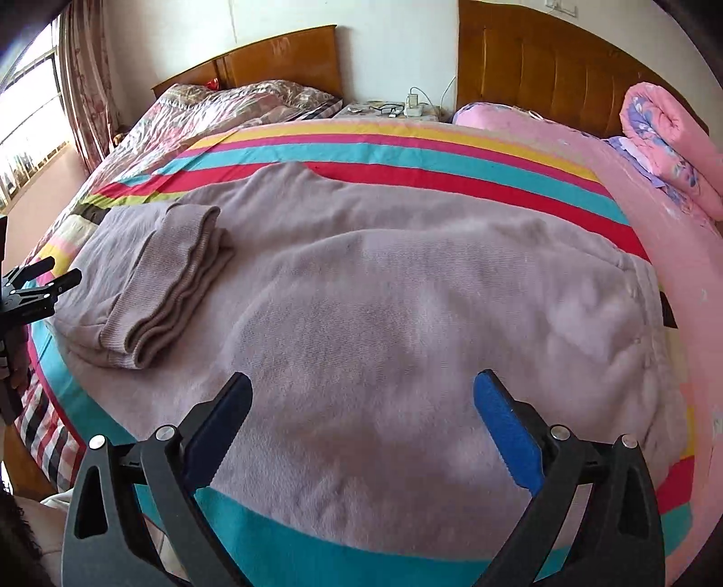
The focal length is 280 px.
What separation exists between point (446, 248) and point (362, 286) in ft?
0.19

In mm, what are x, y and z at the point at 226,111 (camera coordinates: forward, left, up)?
(1015, 674, 919)

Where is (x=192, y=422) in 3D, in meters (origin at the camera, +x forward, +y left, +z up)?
(0.069, 0.054, -0.039)

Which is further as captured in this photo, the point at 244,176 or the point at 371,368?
the point at 244,176

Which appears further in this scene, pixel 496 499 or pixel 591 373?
pixel 591 373

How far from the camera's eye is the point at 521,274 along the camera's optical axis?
0.15 meters

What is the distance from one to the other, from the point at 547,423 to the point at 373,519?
0.10 m

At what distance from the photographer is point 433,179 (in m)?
0.27

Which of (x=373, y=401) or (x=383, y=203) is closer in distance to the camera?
(x=373, y=401)

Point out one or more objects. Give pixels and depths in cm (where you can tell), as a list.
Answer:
- mauve fleece pants [407, 316]: 15.5 cm
- curtained window [32, 113]
- rolled pink duvet [669, 145]

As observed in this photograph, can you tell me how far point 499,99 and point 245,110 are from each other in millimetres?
1155

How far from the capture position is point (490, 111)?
0.80 m

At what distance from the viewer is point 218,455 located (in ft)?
0.24

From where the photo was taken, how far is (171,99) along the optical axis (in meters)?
1.07

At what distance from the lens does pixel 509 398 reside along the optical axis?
3.35 inches

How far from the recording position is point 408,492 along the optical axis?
0.10 metres

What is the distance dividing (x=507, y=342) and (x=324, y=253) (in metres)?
0.13

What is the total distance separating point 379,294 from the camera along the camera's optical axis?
16.4 centimetres
